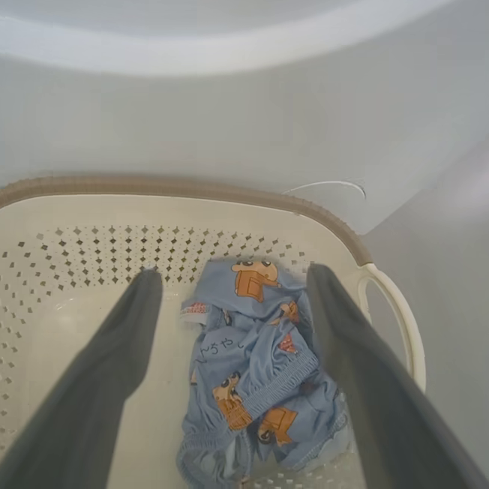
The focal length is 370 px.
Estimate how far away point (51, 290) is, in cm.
31.8
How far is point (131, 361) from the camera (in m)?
0.082
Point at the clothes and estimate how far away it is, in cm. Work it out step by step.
Position in the image: (260, 369)
Edge pixels: (264, 260), (264, 460)
Size in pixels = 460 - 260 = 200 px
Actual size ≈ 16.3 cm
Depth = focal length · actual size / size in pixels = 370 · 16.3 / 200 = 30.2 cm
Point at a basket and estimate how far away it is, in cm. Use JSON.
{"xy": [140, 184], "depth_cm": 26.1}
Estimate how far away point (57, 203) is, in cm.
25.0
